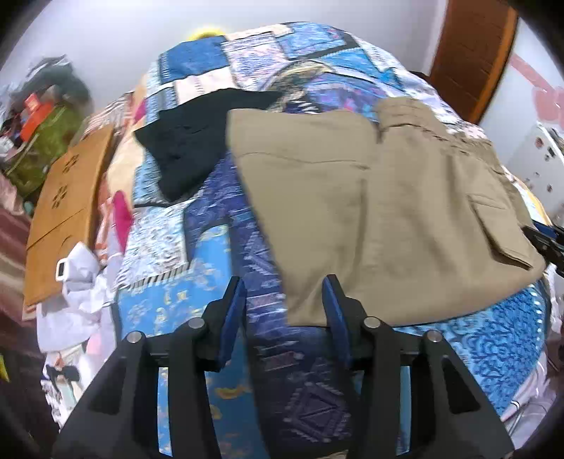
* **less depth (the spot at pixel (292, 234) vs the spot at pixel (145, 215)):** spot at pixel (292, 234)
* **distance camera to the spot at pixel (351, 150) (inches):** 6
* **the spot at pixel (111, 229) distance from lens (inches):** 11
